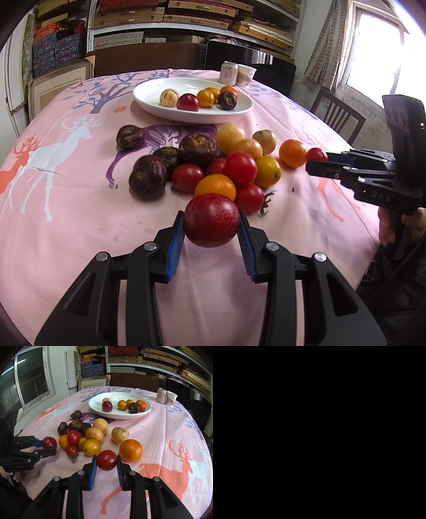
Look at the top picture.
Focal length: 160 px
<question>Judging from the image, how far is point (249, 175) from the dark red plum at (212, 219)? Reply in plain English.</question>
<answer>A straight line from point (249, 175) to the dark red plum at (212, 219) would be 7 cm long.</answer>
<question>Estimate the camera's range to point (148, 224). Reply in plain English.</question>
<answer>The estimated depth of point (148, 224) from the camera is 13 cm.</answer>
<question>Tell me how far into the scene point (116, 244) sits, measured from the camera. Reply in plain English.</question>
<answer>From the lens, point (116, 244) is about 11 cm away.</answer>
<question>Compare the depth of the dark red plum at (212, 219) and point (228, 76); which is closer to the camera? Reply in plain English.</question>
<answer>From the camera's viewpoint, the closer of the dark red plum at (212, 219) and point (228, 76) is the dark red plum at (212, 219).</answer>
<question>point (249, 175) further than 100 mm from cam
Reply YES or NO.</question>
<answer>YES</answer>
